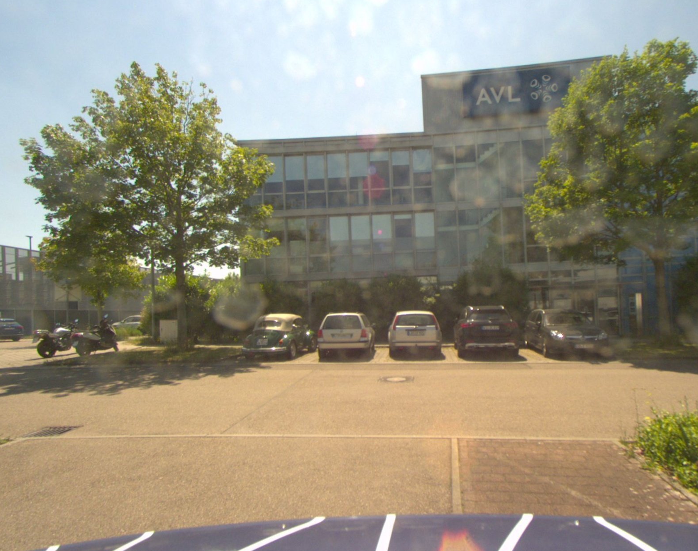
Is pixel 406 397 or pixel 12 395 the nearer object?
pixel 406 397

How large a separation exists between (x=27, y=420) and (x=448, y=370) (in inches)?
346

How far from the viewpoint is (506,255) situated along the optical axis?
2272 cm

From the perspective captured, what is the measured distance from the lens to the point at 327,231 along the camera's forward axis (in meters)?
23.2

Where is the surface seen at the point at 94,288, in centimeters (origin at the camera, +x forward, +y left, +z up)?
(2438, 1401, -85)

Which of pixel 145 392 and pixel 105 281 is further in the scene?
pixel 105 281

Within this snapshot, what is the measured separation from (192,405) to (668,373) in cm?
1110

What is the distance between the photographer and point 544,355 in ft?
38.4

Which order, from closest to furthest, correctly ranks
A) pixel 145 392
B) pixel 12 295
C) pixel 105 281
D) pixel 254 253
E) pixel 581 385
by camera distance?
1. pixel 581 385
2. pixel 145 392
3. pixel 254 253
4. pixel 105 281
5. pixel 12 295

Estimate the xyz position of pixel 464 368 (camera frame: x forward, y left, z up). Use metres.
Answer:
(10.87, -3.30, -2.61)

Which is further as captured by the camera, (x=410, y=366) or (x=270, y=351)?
(x=270, y=351)

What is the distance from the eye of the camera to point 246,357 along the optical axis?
41.7ft

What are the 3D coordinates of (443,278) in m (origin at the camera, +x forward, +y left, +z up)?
(22.99, -5.60, -0.18)

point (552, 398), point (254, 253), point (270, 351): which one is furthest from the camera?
point (254, 253)

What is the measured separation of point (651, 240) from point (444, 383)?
7.83 m

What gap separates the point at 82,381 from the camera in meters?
10.8

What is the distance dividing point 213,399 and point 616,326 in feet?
69.6

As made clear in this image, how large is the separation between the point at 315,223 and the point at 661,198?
17.2 m

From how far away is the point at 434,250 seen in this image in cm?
2236

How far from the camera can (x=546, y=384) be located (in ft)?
27.5

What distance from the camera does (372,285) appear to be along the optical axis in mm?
19529

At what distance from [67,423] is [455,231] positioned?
19.4 metres

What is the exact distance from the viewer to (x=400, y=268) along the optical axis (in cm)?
2252
